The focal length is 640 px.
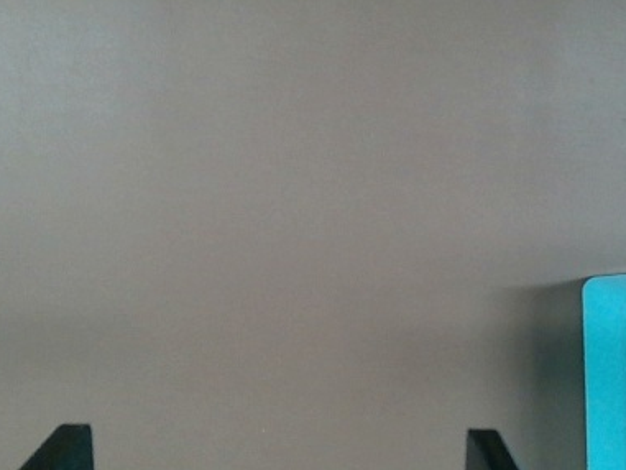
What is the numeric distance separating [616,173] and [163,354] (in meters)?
0.406

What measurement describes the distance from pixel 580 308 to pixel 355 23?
0.302 metres

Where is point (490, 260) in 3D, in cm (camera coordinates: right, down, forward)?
(14.8, 2.1, 52.8)

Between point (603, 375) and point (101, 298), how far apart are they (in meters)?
0.411

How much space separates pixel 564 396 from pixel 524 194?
18.0 centimetres

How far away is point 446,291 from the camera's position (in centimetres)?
53.2

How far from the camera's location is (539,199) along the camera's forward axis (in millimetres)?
520

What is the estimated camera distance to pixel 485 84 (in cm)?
50.5

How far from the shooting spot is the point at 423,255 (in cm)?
52.7

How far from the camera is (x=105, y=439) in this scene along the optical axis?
55.0 cm

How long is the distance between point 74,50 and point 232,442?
349 millimetres

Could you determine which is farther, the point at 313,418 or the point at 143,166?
the point at 313,418

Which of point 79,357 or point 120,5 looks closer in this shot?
point 120,5

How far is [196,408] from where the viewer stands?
546 mm

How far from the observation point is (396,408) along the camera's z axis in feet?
1.795

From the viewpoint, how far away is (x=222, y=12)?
19.55 inches

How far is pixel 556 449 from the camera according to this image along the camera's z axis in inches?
21.81

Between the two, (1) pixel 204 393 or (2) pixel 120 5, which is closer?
(2) pixel 120 5

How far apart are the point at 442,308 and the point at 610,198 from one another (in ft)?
0.546

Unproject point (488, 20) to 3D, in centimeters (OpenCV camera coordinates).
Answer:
(14.1, -17.1, 49.8)

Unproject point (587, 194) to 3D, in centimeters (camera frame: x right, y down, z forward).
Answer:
(22.8, -3.3, 52.0)
